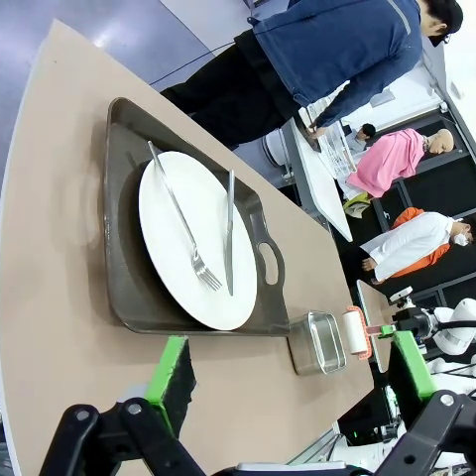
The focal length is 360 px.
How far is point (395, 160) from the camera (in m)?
2.522
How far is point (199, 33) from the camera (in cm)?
268.5
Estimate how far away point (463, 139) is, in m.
4.149
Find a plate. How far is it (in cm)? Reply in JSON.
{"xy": [201, 195], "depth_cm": 51.5}
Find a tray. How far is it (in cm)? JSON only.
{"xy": [142, 302], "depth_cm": 35.0}
